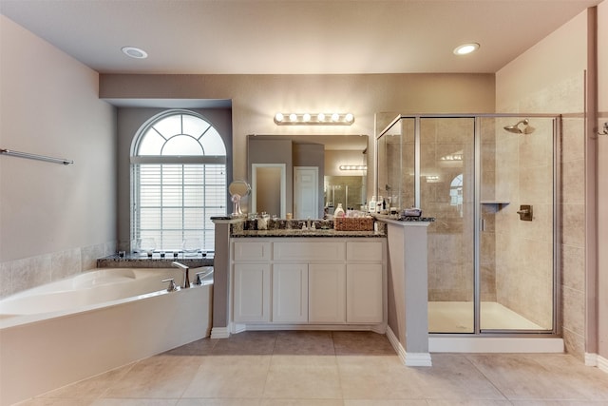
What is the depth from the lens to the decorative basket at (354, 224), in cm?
254.7
